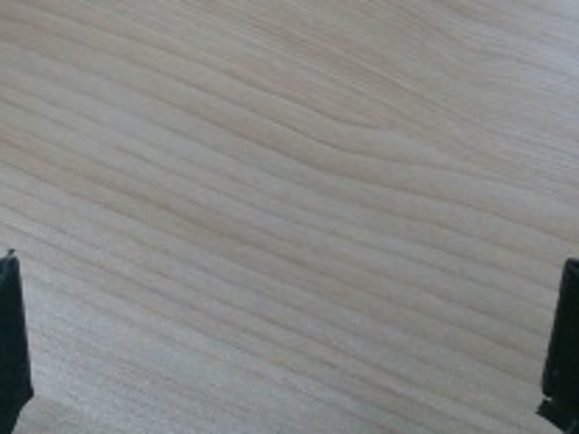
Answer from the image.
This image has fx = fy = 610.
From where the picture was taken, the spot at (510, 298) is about 6.3 in away.
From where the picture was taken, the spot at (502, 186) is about 7.1 in away.
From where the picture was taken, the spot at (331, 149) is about 6.9 in away.
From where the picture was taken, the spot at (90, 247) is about 5.6 in away.
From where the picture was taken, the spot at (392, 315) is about 5.9 in away.
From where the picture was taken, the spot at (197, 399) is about 5.0 in away.
